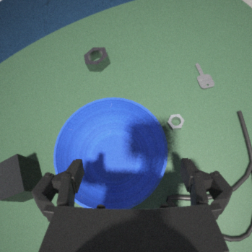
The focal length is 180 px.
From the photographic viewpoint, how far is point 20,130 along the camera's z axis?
11.18 inches

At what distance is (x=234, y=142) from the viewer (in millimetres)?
213

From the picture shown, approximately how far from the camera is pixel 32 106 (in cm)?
29.8

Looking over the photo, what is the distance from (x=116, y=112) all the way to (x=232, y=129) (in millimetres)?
161

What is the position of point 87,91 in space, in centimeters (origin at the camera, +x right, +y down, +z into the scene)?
(-6.3, -5.5, 28.6)

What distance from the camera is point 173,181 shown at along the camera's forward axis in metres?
0.213

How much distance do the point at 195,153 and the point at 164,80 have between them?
12.0cm

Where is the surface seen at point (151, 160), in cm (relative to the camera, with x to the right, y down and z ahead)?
(3.0, 4.1, 21.3)

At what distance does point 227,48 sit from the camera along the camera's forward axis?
0.270 m

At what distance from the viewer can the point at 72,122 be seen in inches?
9.02

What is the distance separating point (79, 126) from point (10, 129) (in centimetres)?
16.1

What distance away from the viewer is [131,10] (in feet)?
1.149

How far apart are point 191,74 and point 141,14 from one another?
0.616 ft

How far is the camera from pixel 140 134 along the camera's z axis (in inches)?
9.12

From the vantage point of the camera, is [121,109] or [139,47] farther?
[139,47]

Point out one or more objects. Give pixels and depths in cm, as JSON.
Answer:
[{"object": "key", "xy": [204, 79], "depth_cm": 25.2}, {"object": "bowl", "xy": [113, 152], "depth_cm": 23.7}, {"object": "block", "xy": [17, 178], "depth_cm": 19.7}, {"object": "nut", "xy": [177, 118], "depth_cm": 23.6}]
